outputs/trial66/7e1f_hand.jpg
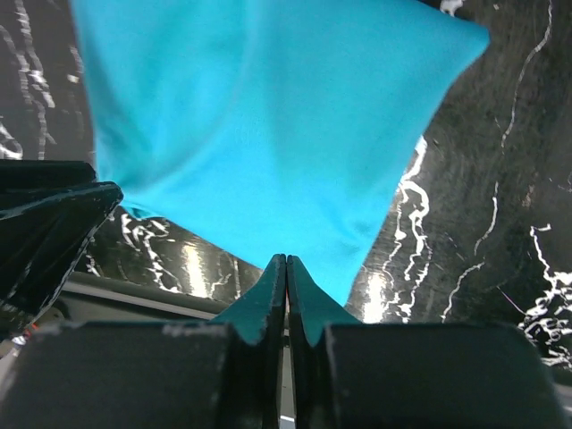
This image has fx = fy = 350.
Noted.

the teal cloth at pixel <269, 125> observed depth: 20.3 centimeters
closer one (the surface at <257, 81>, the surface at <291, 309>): the surface at <291, 309>
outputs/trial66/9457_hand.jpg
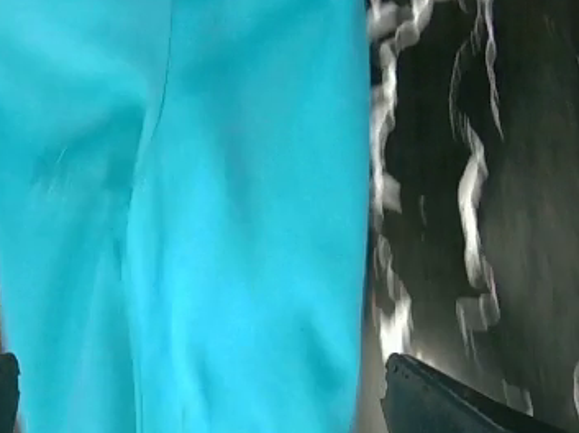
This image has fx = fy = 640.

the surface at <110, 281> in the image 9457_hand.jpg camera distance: 31.8 centimeters
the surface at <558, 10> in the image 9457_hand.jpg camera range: 28.4 centimeters
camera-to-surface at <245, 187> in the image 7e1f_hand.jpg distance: 22.5 centimeters
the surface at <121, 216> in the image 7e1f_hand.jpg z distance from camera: 30.6 centimeters
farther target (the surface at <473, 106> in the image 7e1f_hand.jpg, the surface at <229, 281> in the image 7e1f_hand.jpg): the surface at <229, 281> in the image 7e1f_hand.jpg
